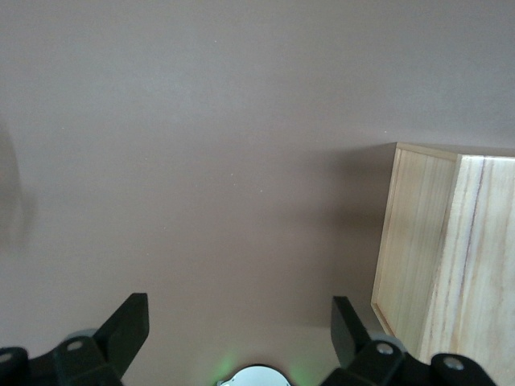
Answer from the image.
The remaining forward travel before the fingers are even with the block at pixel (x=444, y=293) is 25.1 cm.
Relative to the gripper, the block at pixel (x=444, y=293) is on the right.
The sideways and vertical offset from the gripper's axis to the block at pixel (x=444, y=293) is 26.2 cm right and 9.3 cm down.
